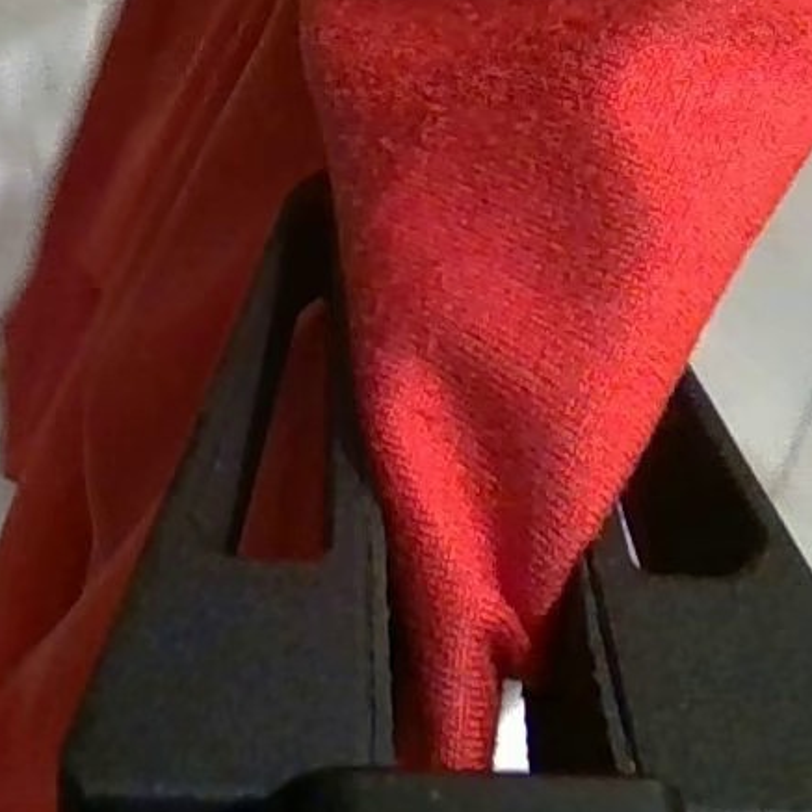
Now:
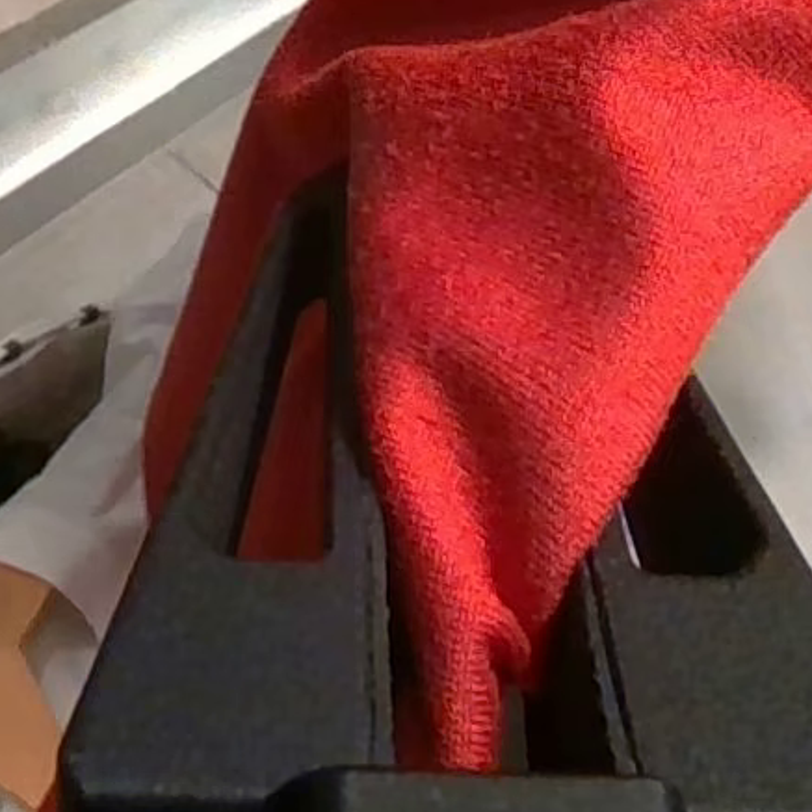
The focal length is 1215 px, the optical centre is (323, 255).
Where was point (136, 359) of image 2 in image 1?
out of view
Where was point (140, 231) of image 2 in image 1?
out of view
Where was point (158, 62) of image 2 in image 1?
out of view
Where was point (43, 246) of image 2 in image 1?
out of view
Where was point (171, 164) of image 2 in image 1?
out of view
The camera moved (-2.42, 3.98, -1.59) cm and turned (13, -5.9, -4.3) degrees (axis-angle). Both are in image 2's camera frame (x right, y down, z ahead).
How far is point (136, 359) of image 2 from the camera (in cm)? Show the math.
Match in image 1: out of view, so can't triangulate
Depth ≈ 57.6 cm
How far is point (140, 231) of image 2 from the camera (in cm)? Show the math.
Match in image 1: out of view, so can't triangulate
Depth ≈ 106.9 cm
